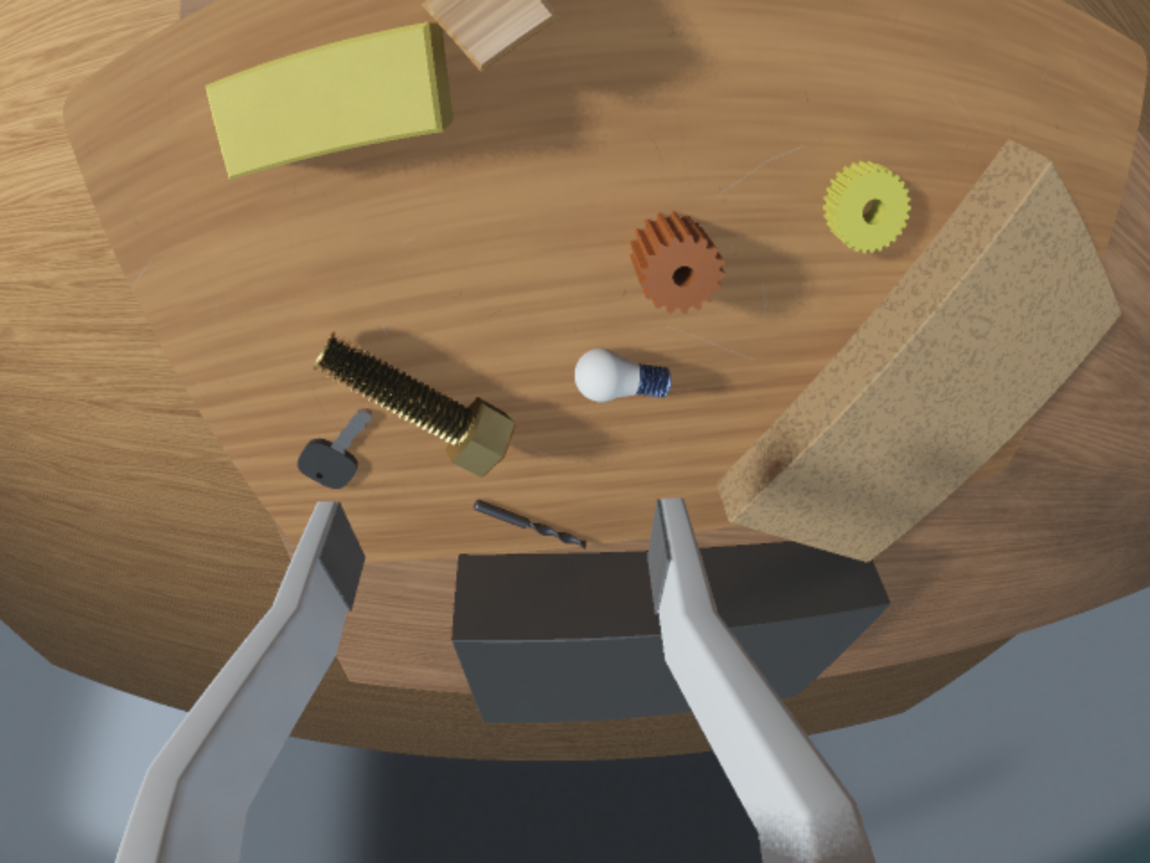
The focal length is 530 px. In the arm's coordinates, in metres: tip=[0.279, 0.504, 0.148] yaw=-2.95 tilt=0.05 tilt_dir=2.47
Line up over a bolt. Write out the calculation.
Bolt: at (424, 407)
Going straight down, the gripper lands at: (509, 337)
Error right in the image ≈ -0.031 m
Error up in the image ≈ -0.016 m
Image right, in the arm's axes = (cos(yaw), sin(yaw)) = (cos(-2.95), sin(-2.95)) = (-0.982, -0.190)
Image up, in the arm's axes = (-sin(yaw), cos(yaw)) = (0.190, -0.982)
Move = error right × image right + error up × image up = -0.031 × (-0.982, -0.190) + (-0.016) × (0.190, -0.982) = (0.027, 0.022) m
Target = tip + move = (0.279, 0.504) + (0.027, 0.022) = (0.306, 0.526) m
Length of the move = √(0.027² + 0.022²) = 0.035 m
Lined up before the move (within 0.02 m)? 0.035 ≥ 0.02, so no
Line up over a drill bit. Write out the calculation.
Drill bit: at (525, 522)
Going straight down, the gripper lands at: (509, 337)
Error right in the image ≈ 0.000 m
Error up in the image ≈ -0.102 m
Image right, in the arm's axes = (cos(yaw), sin(yaw)) = (cos(-2.95), sin(-2.95)) = (-0.982, -0.190)
Image up, in the arm's axes = (-sin(yaw), cos(yaw)) = (0.190, -0.982)
Move = error right × image right + error up × image up = 0.000 × (-0.982, -0.190) + (-0.102) × (0.190, -0.982) = (-0.019, 0.100) m
Target = tip + move = (0.279, 0.504) + (-0.019, 0.100) = (0.260, 0.604) m
Length of the move = √((-0.019)² + 0.100²) = 0.102 m
Lined up before the move (within 0.02 m)? 0.102 ≥ 0.02, so no
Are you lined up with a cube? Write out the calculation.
Cube: at (491, 24)
Going straight down, the gripper lands at: (509, 337)
Error right in the image ≈ 0.002 m
Error up in the image ≈ 0.107 m
Image right, in the arm's axes = (cos(yaw), sin(yaw)) = (cos(-2.95), sin(-2.95)) = (-0.982, -0.190)
Image up, in the arm's axes = (-sin(yaw), cos(yaw)) = (0.190, -0.982)
Move = error right × image right + error up × image up = 0.002 × (-0.982, -0.190) + 0.107 × (0.190, -0.982) = (0.018, -0.105) m
Target = tip + move = (0.279, 0.504) + (0.018, -0.105) = (0.297, 0.399) m
Length of the move = √(0.018² + (-0.105)²) = 0.107 m
Lined up (within 0.02 m)? 0.107 ≥ 0.02, so no
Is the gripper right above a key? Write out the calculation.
Key: at (333, 455)
Going straight down, the gripper lands at: (509, 337)
Error right in the image ≈ -0.084 m
Error up in the image ≈ -0.053 m
Image right, in the arm's axes = (cos(yaw), sin(yaw)) = (cos(-2.95), sin(-2.95)) = (-0.982, -0.190)
Image up, in the arm's axes = (-sin(yaw), cos(yaw)) = (0.190, -0.982)
Move = error right × image right + error up × image up = -0.084 × (-0.982, -0.190) + (-0.053) × (0.190, -0.982) = (0.072, 0.068) m
Target = tip + move = (0.279, 0.504) + (0.072, 0.068) = (0.351, 0.572) m
Length of the move = √(0.072² + 0.068²) = 0.099 m
Lined up (within 0.02 m)? 0.099 ≥ 0.02, so no
